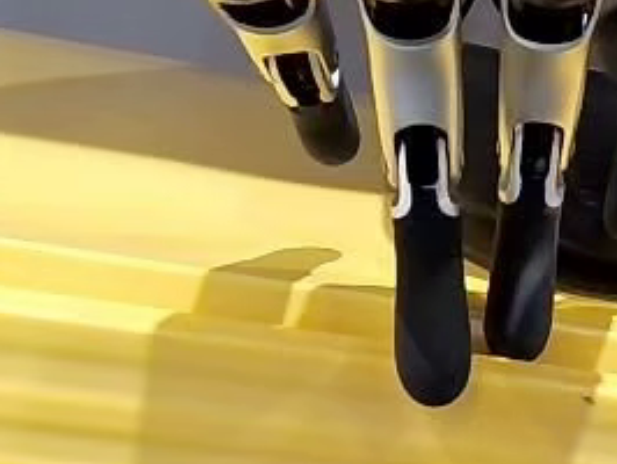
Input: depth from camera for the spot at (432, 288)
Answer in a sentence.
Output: It's about 0.132 m away.
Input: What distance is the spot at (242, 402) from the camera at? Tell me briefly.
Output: 0.137 m.
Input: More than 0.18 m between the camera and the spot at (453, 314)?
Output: No.
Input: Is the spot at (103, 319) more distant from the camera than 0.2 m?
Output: No.
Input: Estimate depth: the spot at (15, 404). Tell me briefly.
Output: Around 0.144 m.
